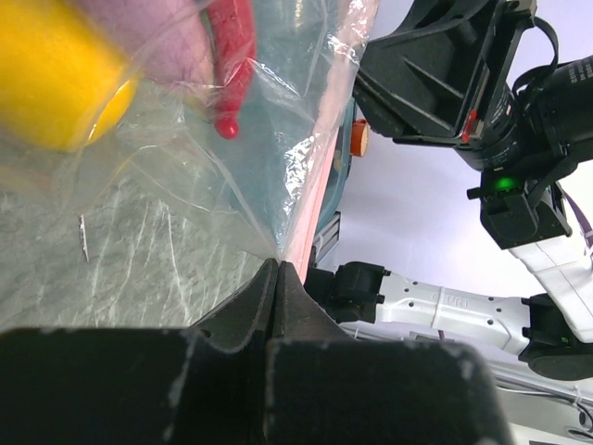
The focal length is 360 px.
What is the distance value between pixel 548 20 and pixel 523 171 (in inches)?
19.88

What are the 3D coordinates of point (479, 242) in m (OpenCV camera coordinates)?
(0.389, 0.037, 0.760)

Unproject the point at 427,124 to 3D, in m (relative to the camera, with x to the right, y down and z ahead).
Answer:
(0.077, -0.058, 0.209)

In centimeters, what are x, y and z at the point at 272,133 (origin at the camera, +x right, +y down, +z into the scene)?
(-1.0, -4.0, 16.0)

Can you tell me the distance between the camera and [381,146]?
0.78 metres

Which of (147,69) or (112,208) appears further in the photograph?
(112,208)

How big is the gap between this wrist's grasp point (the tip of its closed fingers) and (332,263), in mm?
736

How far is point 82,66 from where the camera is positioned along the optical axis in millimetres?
145

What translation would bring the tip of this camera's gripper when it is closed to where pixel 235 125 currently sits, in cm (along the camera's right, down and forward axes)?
(-2.1, -6.3, 1.8)

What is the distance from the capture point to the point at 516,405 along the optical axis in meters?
0.71

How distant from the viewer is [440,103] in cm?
21.6

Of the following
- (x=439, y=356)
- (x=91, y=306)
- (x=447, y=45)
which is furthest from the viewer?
(x=91, y=306)

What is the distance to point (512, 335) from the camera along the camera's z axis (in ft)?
1.51

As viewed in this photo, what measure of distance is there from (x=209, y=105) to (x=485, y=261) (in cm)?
75.8

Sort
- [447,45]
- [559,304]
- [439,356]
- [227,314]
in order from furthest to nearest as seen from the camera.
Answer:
[559,304] > [447,45] > [227,314] > [439,356]

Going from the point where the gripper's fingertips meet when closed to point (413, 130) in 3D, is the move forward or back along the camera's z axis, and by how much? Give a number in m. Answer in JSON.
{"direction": "forward", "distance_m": 0.082}

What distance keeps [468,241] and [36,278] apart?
765mm

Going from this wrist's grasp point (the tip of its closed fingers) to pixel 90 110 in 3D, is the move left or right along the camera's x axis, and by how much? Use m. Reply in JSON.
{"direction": "left", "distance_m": 0.082}

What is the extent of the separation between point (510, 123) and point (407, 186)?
525 mm

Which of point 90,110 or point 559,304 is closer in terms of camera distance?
point 90,110

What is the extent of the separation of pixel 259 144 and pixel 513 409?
2.676 feet

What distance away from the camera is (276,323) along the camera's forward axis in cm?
8.6

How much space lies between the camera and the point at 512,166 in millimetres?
301

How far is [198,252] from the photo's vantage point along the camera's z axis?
35.2cm

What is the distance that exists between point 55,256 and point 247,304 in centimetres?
17.7

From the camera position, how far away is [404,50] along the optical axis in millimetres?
193

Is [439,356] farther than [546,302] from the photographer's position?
No
